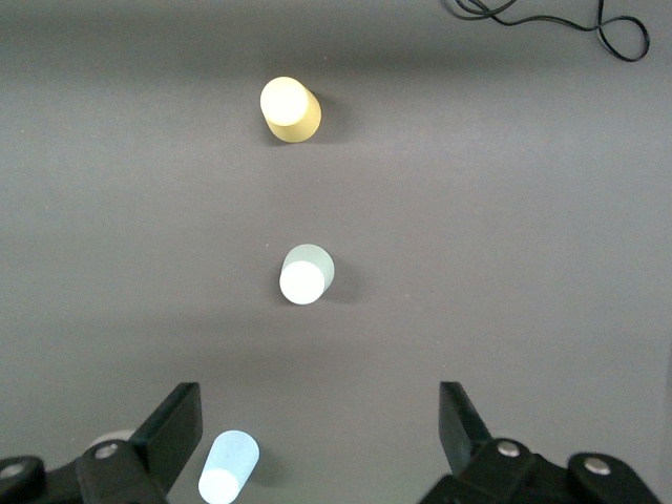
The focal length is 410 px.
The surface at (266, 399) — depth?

The depth is 62.9 cm.

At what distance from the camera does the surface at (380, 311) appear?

Somewhere near 60.2 cm.

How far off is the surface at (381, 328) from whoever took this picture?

Its depth is about 60.6 cm.

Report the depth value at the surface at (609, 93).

Depth: 54.6 cm.

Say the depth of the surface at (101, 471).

Roughly 9.7 cm from the viewpoint.

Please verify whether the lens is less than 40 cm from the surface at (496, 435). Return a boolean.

False

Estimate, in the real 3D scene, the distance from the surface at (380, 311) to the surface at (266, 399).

My estimate is 22.6 cm.

